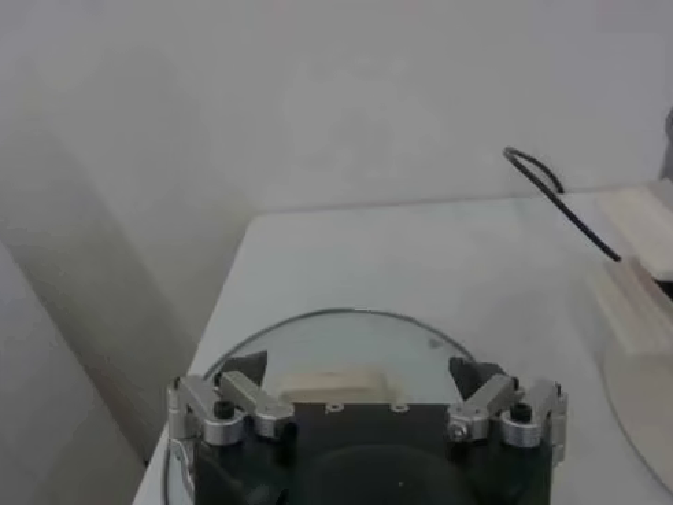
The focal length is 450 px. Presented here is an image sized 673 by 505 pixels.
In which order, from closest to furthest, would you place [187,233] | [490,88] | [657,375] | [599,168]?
[657,375] → [490,88] → [599,168] → [187,233]

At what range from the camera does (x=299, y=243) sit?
0.58 metres

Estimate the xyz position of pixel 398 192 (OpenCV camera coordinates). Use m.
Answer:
(0.086, -0.083, 0.632)

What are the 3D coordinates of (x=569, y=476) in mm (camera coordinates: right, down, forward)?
(163, 157, 313)

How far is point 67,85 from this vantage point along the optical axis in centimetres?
56.3

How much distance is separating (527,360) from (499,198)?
292mm

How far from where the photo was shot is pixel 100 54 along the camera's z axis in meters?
0.54

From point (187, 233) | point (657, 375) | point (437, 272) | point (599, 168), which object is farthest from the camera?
point (187, 233)

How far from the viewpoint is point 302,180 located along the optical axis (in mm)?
626

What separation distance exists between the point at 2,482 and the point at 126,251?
0.33 m

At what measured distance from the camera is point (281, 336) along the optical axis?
450mm

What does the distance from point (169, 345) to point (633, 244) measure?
0.76 metres

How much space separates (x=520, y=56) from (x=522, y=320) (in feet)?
1.02

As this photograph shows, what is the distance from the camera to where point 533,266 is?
50.4cm

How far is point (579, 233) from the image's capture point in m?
0.55

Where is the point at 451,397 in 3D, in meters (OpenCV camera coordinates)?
(0.096, 0.120, 0.375)

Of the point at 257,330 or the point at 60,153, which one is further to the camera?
the point at 60,153

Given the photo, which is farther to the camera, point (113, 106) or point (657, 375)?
point (113, 106)

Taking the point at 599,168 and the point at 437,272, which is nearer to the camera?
the point at 437,272

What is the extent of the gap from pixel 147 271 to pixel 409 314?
1.505ft

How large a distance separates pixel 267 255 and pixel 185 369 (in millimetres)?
396

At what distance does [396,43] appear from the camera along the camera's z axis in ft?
1.72

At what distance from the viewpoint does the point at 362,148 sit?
23.53 inches
